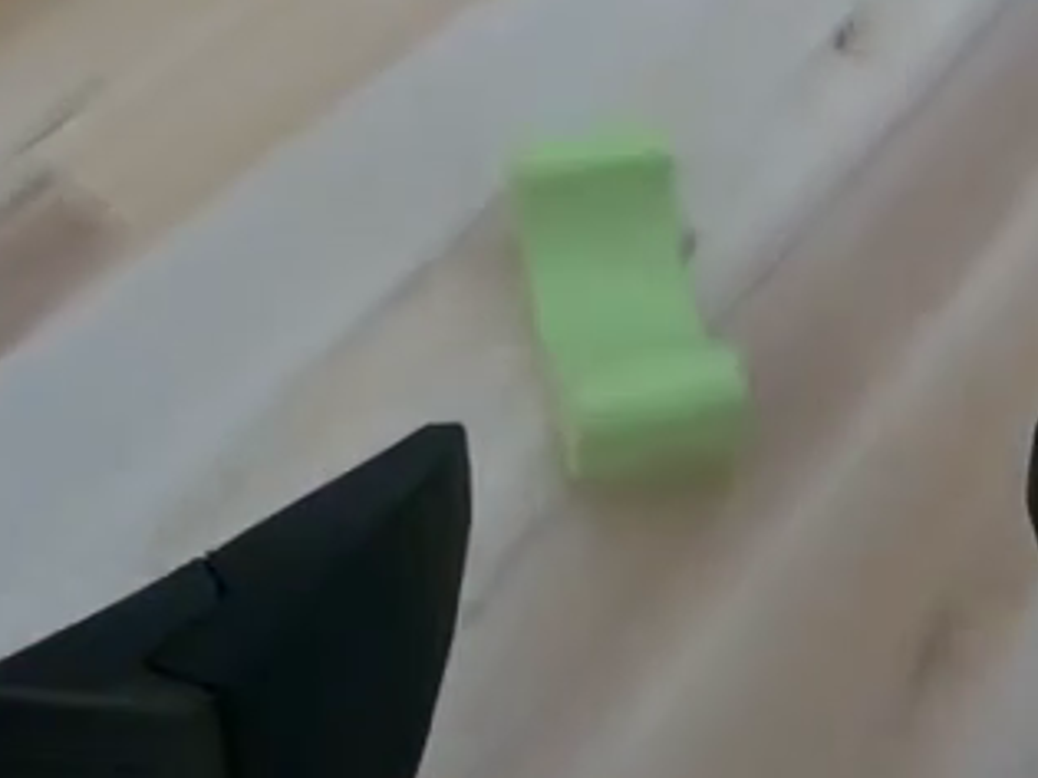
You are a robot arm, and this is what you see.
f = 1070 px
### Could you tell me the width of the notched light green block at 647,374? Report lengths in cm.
3.1

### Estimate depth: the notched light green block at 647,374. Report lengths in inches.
7.0

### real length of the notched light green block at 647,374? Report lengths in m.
0.065

